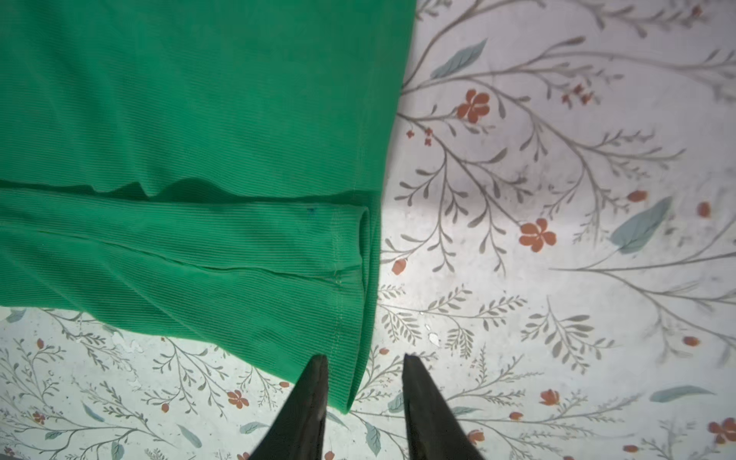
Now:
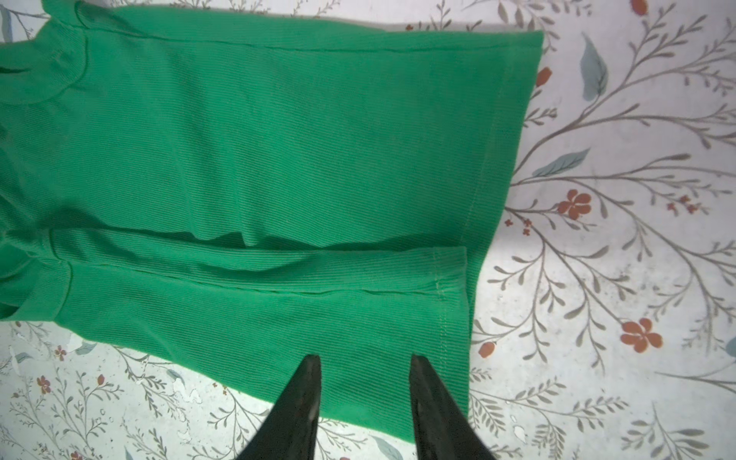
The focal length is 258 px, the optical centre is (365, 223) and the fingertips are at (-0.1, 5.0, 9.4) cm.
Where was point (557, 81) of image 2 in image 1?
out of view
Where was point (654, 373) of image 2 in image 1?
[548, 269]
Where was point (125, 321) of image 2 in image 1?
[38, 284]
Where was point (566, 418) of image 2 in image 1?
[473, 320]
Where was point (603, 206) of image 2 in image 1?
[501, 105]
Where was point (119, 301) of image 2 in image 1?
[28, 263]
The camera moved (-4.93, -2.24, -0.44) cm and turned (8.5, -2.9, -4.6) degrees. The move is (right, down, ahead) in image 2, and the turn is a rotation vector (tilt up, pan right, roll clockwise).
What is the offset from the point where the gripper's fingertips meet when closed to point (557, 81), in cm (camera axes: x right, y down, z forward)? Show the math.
Same point in image 1: out of view, so can't triangulate
Estimated depth ≈ 14.1 cm
Right of the camera ≈ 10.5 cm
Down from the camera ≈ -7.3 cm
Offset = (right, down, depth) − fingertips = (10.5, -7.3, 14.1) − (-0.1, 5.0, 9.4) = (10.6, -12.3, 4.7) cm
Between the fingers? no
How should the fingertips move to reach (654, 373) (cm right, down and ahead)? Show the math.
Same point in image 1: (548, 269)
Lens distortion: small
Without the rotation = (548, 269) rotated by (-8.5, 2.9, 4.6) degrees = (571, 329)
Disparity in x = 571 − 654 = -83 px
Pixels from centre = 571 − 365 = 206 px
Depth = (focal length × move right − pixels from centre × move ahead) / disparity = (258 × (-4.93) − 206 × (-0.44)) / (-83) = (-1271.94 − (-90.64)) / (-83) = -1181.3 / (-83) = 14.2 cm
Right of the camera ≈ 16.0 cm
Down from the camera ≈ 7.7 cm
Offset = (right, down, depth) − fingertips = (16.0, 7.7, 14.2) − (-0.1, 5.0, 9.4) = (16.1, 2.7, 4.8) cm
Between the fingers? no
